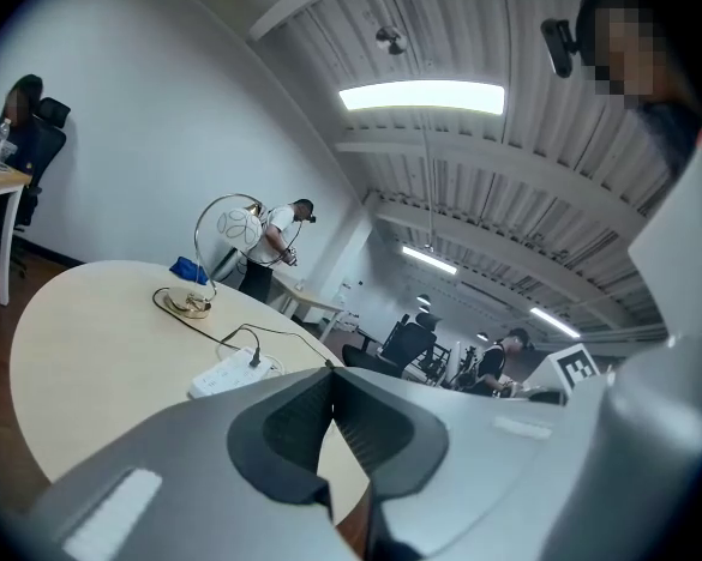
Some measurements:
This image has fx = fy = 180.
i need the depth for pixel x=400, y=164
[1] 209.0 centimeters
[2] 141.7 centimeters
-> 1
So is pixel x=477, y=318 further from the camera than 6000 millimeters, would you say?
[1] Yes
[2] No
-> 2
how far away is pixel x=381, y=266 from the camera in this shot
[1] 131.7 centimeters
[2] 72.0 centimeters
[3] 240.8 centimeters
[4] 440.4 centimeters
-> 4
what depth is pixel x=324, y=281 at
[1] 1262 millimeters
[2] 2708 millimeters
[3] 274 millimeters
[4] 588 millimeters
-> 2
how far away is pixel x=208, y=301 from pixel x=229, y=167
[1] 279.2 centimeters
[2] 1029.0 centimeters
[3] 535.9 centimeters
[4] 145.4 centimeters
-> 4
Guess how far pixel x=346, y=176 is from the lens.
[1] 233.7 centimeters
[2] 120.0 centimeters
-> 1
